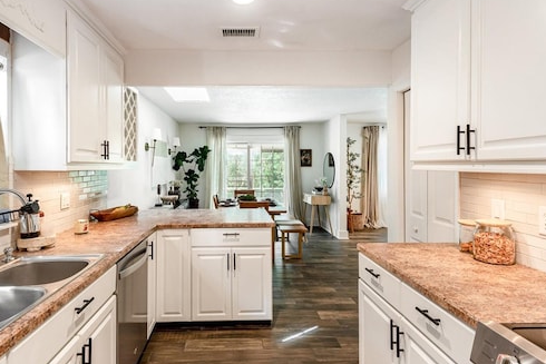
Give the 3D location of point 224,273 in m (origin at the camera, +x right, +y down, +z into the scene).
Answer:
(-0.41, 0.75, 2.72)

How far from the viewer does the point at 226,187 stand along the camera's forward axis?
7.83 metres

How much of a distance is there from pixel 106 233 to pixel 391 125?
2.58 meters

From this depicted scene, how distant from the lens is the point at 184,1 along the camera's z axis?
6.53 feet

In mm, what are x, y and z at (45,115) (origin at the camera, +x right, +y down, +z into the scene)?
(-1336, -391, 1792)

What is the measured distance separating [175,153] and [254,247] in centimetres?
480

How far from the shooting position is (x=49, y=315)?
3.53 ft

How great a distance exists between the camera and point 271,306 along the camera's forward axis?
9.26 ft

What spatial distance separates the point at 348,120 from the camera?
688cm

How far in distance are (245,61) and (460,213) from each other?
2.04 m

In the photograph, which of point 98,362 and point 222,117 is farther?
point 222,117

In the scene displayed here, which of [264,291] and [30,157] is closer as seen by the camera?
[30,157]

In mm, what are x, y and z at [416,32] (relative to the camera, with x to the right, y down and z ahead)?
(824, -872, 1977)

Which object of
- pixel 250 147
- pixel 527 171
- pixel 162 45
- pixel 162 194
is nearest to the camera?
pixel 527 171

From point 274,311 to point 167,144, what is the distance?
4128 mm

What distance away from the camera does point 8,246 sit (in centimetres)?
169

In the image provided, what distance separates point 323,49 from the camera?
9.64ft

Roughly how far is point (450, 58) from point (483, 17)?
0.73 feet

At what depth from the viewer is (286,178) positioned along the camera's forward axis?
7.80 metres

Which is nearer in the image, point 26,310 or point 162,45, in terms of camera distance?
point 26,310

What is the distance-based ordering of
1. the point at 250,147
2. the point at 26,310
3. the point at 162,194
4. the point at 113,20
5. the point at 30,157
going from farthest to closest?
the point at 250,147 > the point at 162,194 > the point at 113,20 > the point at 30,157 > the point at 26,310

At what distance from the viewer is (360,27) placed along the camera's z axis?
2491mm

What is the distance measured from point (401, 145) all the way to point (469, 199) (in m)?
1.11
